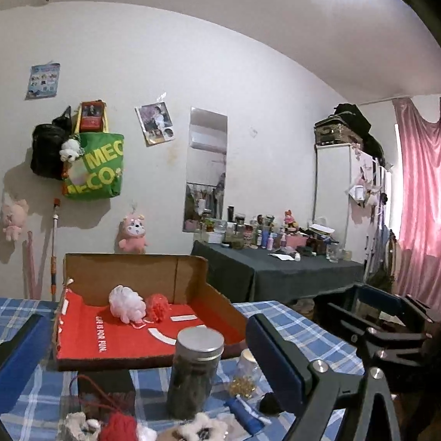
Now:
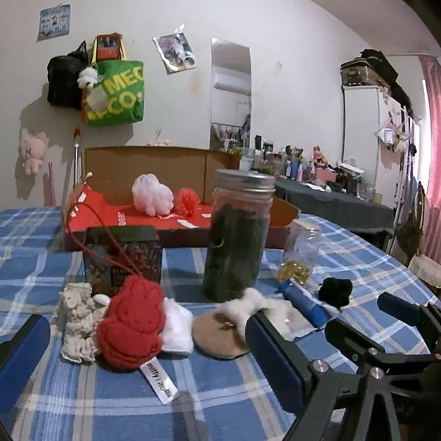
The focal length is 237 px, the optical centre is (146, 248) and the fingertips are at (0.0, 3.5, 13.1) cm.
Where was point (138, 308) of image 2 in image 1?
[120, 437]
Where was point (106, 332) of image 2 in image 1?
out of view
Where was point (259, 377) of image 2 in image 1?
out of view
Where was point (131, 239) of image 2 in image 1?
[113, 389]
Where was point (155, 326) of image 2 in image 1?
out of view
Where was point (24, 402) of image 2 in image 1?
out of view
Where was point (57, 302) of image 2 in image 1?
[60, 423]
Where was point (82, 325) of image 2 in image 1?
out of view
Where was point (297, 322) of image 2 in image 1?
[236, 432]
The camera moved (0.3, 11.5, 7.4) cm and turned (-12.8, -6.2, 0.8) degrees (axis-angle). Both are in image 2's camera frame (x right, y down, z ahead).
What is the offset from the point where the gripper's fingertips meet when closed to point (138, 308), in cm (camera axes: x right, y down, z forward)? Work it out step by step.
Same point in image 1: (120, 437)
Lens distortion: too large to triangulate
Depth by eye ~ 16.2 cm
Right of the camera = (x - centre x) * depth / focal length = (138 - 146) * 16.2 / 237 = -0.5 cm
Down from the camera = (y - centre y) * depth / focal length = (308 - 248) * 16.2 / 237 = 4.1 cm
From the fingertips = (right, down, depth) - fingertips = (-0.5, 4.1, 16.2) - (0.0, 3.5, 13.1) = (-0.5, 0.6, 3.1) cm
Between the fingers? no
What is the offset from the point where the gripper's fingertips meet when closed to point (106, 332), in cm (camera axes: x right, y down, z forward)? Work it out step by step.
Same point in image 1: out of view, so can't triangulate
Depth by eye ~ 15.0 cm
Right of the camera ~ -2.7 cm
Down from the camera ~ 5.6 cm
From the fingertips = (right, down, depth) - fingertips = (-2.7, 5.6, 15.0) - (0.0, 3.5, 13.1) = (-2.7, 2.1, 1.9) cm
Between the fingers? no
